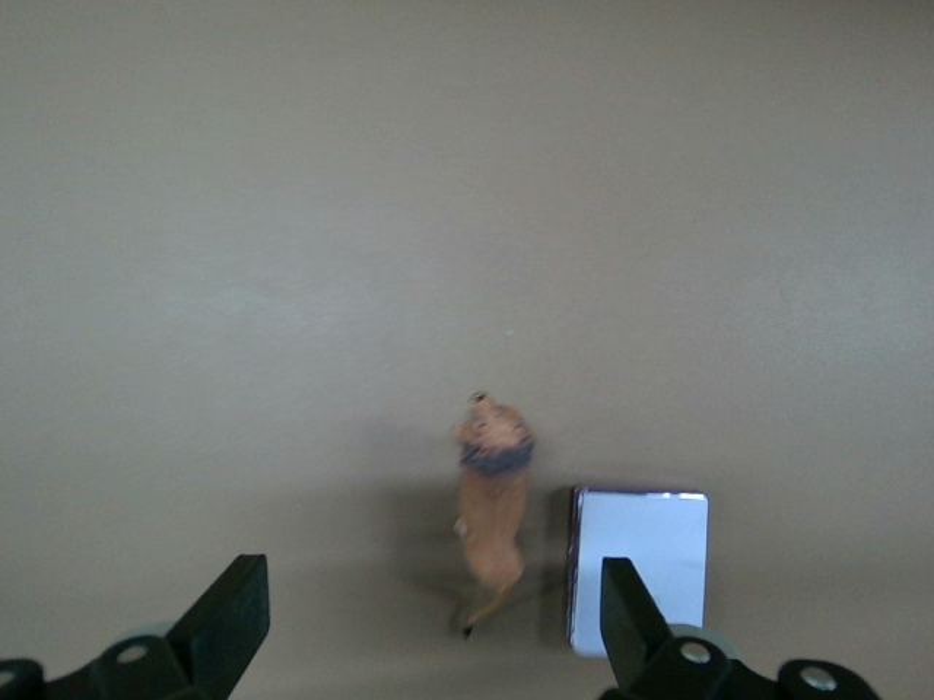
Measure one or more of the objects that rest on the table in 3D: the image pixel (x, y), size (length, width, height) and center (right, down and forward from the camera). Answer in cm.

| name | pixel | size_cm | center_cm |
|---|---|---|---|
| orange lion figurine | [496, 444] | [12.0, 3.8, 3.1] | [1.4, 8.4, 29.5] |

